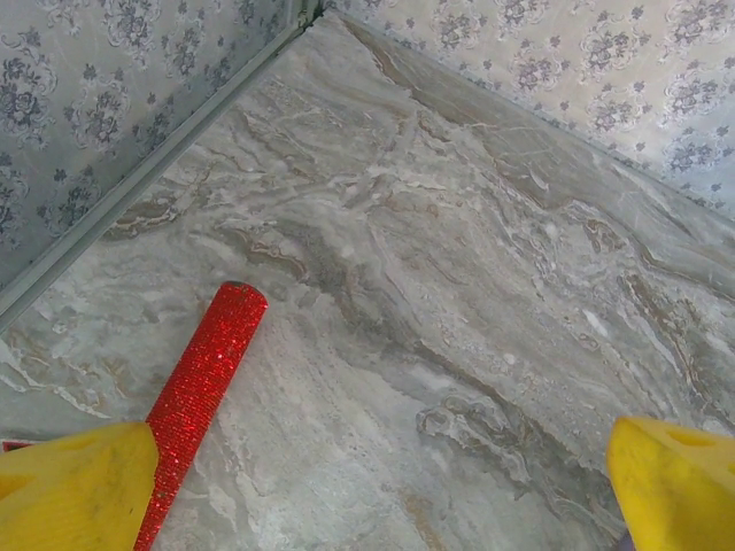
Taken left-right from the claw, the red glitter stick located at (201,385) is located 0.12 meters to the left.
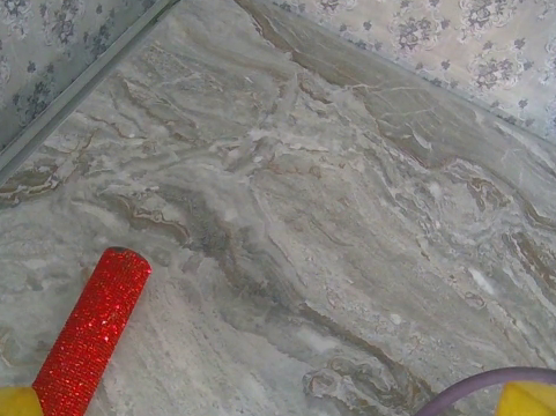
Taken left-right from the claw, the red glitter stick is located 0.12 meters to the left.
